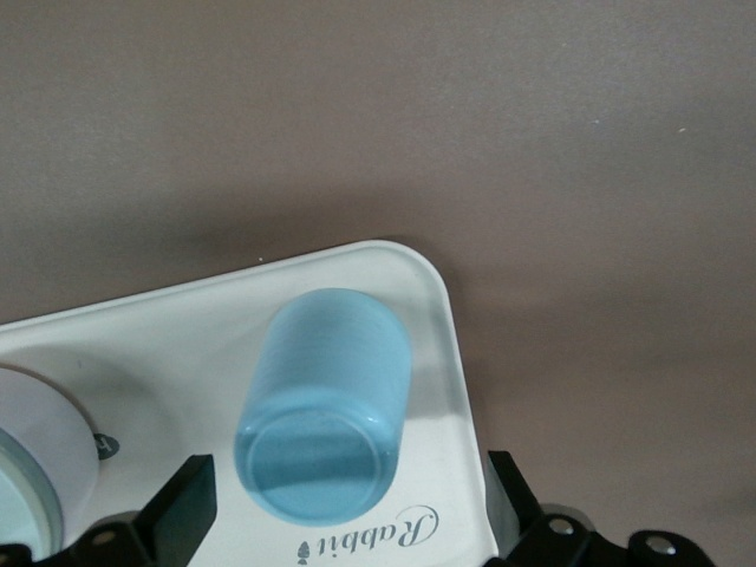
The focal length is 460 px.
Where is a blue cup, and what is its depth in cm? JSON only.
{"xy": [325, 405], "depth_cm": 14.3}
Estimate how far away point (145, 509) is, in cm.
11.5
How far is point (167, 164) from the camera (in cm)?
20.6
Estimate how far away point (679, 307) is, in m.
0.23
